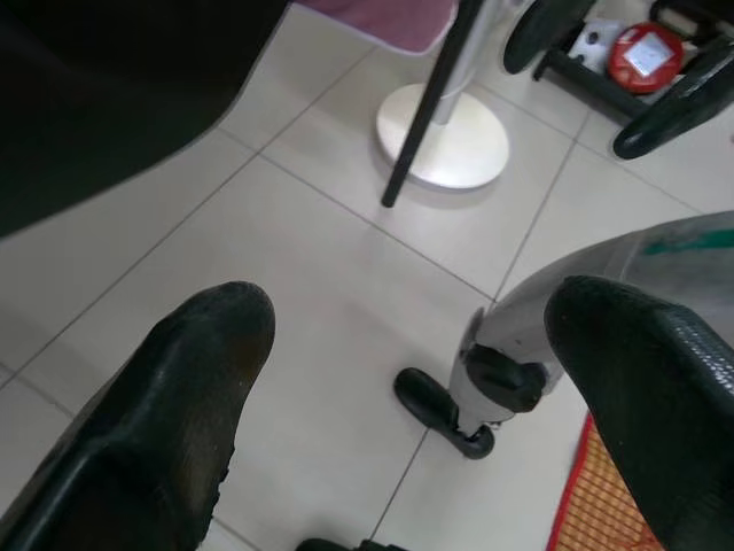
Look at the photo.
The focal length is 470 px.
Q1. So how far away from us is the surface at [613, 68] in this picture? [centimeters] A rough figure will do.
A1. Somewhere near 118 centimeters.

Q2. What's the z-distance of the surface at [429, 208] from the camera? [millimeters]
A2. I'd say 993 millimeters.

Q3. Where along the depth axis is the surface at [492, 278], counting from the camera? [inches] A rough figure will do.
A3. I'd say 36 inches.

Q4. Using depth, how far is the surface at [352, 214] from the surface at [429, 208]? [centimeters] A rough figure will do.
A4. I get 17 centimeters.

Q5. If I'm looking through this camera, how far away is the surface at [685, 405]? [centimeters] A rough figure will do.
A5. Estimated at 6 centimeters.

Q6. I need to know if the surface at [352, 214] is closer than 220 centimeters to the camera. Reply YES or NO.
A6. YES.

